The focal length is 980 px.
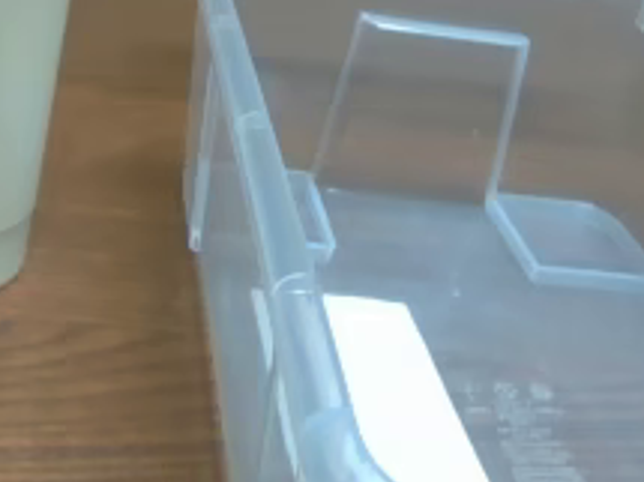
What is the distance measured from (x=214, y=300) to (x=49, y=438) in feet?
0.309

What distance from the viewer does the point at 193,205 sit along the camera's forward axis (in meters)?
0.461

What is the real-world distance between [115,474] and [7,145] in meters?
0.128

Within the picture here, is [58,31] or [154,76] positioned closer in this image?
[58,31]

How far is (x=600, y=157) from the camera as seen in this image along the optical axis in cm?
55.0

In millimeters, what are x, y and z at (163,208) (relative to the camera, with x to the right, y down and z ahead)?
(-81, -17, 485)

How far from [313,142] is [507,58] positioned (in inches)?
4.18

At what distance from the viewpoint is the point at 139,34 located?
588 mm

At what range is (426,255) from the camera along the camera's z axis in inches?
19.32

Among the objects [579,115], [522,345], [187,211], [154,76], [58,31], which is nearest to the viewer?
[58,31]

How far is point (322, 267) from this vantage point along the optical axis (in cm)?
45.9

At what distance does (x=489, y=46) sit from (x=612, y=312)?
143 millimetres

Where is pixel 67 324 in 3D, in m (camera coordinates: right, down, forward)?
(-0.104, 0.034, 0.386)

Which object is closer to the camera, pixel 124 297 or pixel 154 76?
pixel 124 297

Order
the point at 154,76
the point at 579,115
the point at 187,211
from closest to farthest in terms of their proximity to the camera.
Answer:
the point at 187,211 → the point at 579,115 → the point at 154,76

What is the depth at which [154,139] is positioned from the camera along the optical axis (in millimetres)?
546

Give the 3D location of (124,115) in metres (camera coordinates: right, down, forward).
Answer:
(-0.118, -0.074, 0.565)

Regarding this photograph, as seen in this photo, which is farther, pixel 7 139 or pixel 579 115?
pixel 579 115

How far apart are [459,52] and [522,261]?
11.0 cm

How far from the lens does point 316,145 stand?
518mm

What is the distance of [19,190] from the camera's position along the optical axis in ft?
1.225

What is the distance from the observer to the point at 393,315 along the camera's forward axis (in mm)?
437

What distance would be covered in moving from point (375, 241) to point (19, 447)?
0.223 meters
